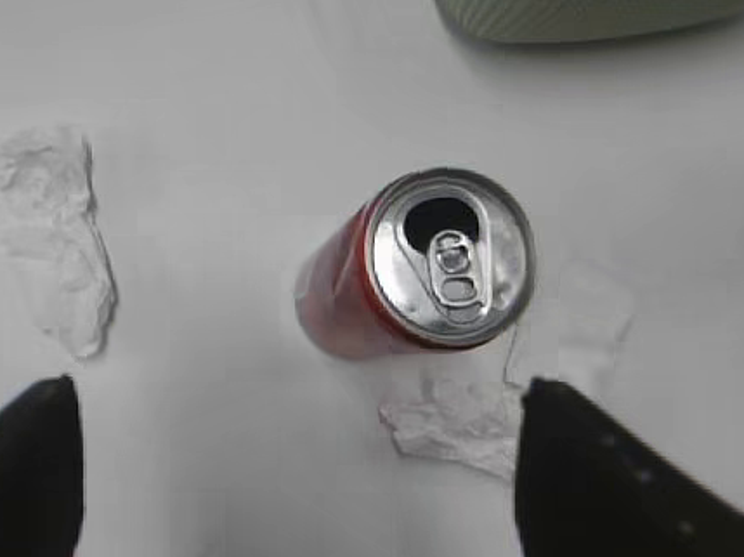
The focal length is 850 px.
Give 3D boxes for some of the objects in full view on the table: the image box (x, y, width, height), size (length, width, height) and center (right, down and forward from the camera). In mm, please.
- red soda can: [295, 168, 241, 191], [54, 53, 141], [6, 4, 326] mm

